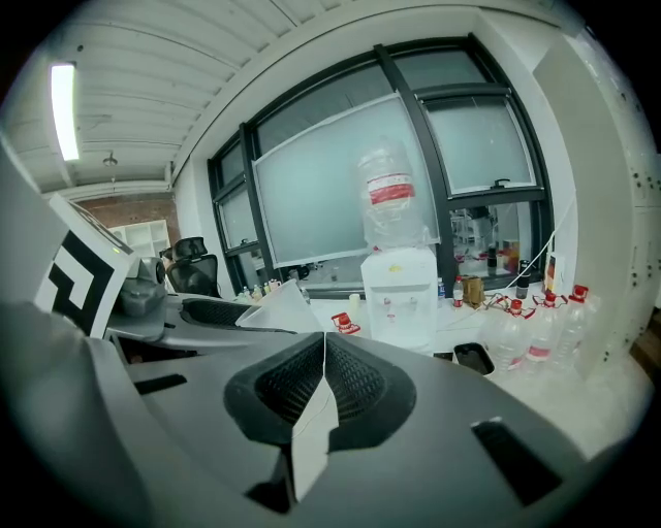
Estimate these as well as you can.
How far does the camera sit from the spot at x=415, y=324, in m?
About 0.63 m

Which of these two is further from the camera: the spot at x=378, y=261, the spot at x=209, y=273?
The spot at x=209, y=273

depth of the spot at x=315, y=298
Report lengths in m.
About 1.60 m

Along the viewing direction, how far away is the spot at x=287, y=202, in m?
About 1.50 m

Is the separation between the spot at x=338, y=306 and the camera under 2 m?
Yes

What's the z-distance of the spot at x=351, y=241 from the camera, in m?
About 1.31 m

